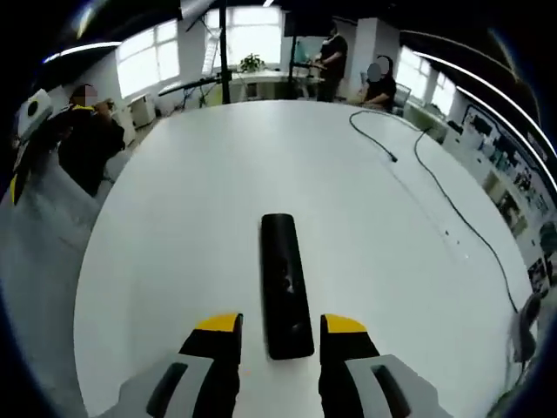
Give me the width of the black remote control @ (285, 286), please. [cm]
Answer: Probably around 3.9 centimeters.
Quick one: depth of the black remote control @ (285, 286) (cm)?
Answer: Approximately 16.3 centimeters.
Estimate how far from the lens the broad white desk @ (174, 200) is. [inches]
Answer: Approximately 9.7 inches.
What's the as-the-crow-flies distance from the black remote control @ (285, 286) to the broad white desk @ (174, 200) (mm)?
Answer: Around 208 millimeters.
